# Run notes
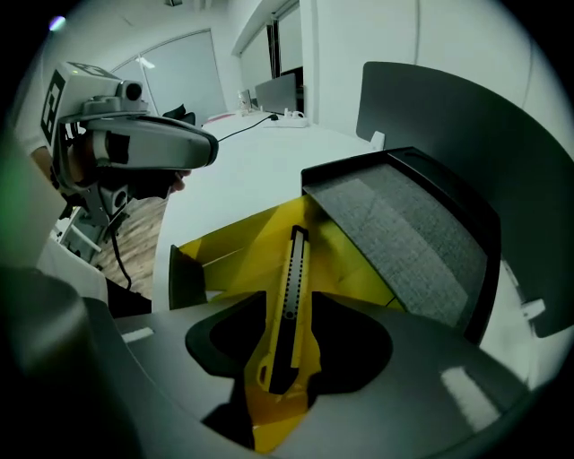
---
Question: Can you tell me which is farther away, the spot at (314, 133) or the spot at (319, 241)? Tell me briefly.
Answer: The spot at (314, 133), I'd say.

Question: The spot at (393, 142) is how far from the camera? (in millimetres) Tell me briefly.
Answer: It's roughly 272 millimetres from the lens.

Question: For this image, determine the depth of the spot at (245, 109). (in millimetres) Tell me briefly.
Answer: Approximately 918 millimetres.

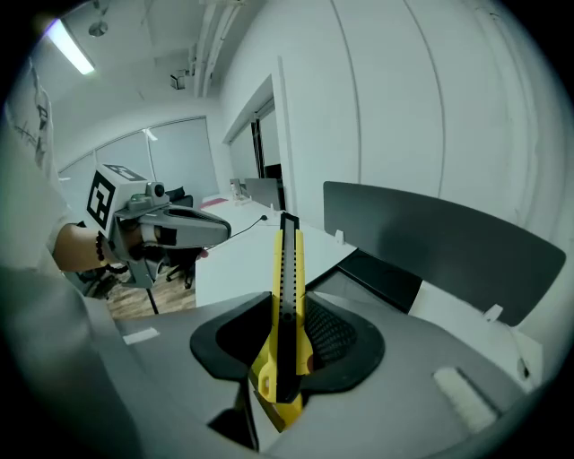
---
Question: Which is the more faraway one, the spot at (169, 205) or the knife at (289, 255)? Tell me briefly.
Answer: The spot at (169, 205) lies farther out.

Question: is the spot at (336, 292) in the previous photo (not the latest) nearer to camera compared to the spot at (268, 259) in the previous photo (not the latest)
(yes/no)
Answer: Yes

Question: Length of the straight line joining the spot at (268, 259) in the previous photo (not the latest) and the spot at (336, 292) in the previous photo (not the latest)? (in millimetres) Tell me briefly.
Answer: Around 82 millimetres.

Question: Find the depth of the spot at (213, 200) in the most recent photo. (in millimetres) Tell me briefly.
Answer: Depth: 1930 millimetres.

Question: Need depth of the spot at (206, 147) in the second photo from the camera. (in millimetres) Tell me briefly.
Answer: Estimated at 2228 millimetres.

